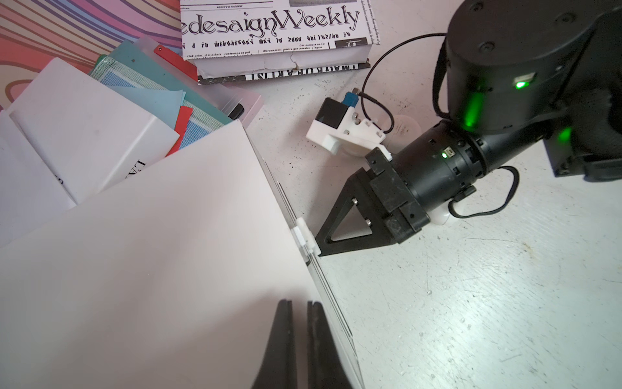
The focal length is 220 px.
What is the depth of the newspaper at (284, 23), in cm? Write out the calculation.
Actual size ~ 25.2 cm
Edge pixels: (181, 29), (374, 19)
Apparent size = sqrt((374 - 181)**2 + (29 - 19)**2) = 193 px
Distance = focal length * actual size / apparent size = 220 * 25.2 / 193 = 28.7 cm
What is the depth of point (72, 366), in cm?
10.4
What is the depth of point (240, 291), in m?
0.10
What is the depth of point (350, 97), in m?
0.25
